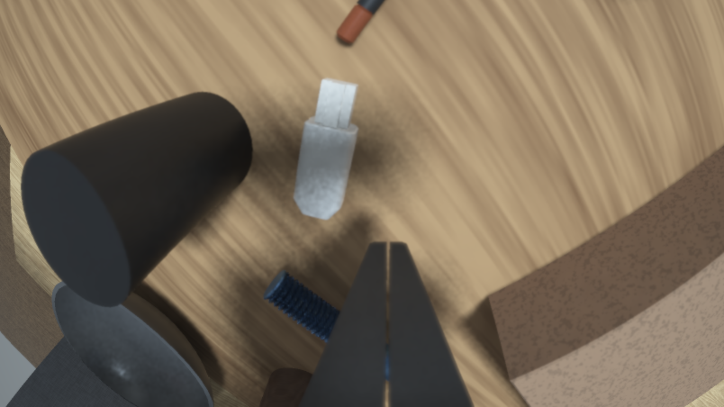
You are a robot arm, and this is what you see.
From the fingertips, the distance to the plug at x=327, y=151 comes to 43 millimetres.
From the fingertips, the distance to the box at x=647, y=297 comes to 95 millimetres.
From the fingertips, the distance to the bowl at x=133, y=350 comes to 235 millimetres.
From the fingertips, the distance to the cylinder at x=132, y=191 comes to 66 millimetres.
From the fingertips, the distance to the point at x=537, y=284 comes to 85 millimetres.
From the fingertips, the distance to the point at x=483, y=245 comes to 66 millimetres.
